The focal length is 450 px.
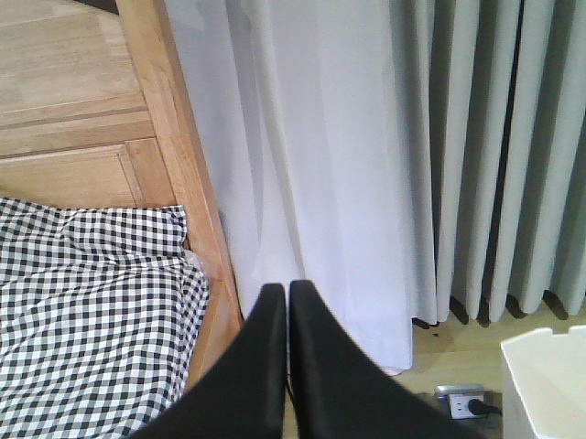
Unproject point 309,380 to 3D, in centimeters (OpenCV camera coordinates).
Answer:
(0.4, 3.0, 7.5)

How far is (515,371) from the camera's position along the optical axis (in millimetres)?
705

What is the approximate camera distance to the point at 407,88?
98.7 centimetres

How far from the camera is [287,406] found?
102 mm

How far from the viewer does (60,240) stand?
34.02 inches

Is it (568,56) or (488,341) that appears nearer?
(568,56)

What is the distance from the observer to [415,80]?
3.166 ft

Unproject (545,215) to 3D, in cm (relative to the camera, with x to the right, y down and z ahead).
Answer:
(64.2, 3.7, 112.4)

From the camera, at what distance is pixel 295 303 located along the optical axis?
10.3 cm

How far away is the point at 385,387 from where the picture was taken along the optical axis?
0.234ft

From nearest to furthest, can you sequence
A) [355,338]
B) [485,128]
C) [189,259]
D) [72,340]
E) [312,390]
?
[312,390] → [72,340] → [189,259] → [485,128] → [355,338]

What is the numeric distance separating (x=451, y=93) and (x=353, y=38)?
0.870 ft

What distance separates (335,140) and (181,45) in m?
0.36

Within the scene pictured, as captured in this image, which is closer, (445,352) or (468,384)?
(468,384)

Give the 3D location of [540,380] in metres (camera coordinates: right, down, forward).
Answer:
(0.422, 0.296, 0.752)

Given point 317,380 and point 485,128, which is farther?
point 485,128

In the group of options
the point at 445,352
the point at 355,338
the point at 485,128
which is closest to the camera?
the point at 485,128

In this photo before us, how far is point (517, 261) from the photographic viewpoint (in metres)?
1.25

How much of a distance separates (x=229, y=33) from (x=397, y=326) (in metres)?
0.77

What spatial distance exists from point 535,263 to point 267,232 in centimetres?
71.9

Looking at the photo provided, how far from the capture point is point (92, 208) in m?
0.93

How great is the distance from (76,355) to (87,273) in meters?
0.16

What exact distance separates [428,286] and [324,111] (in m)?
0.60
